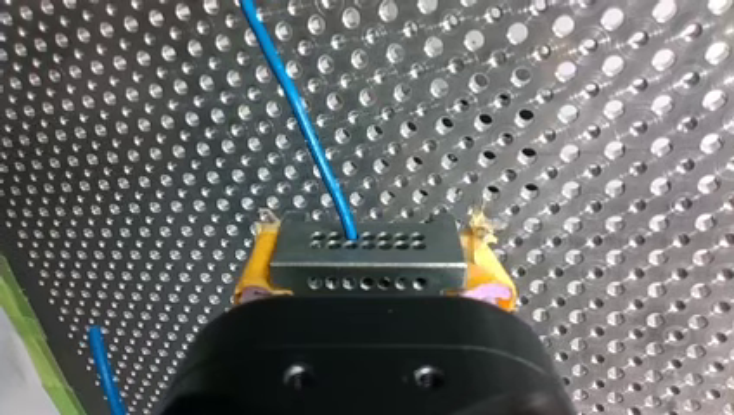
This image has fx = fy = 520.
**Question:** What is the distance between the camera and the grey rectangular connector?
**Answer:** Close to 10.9 cm.

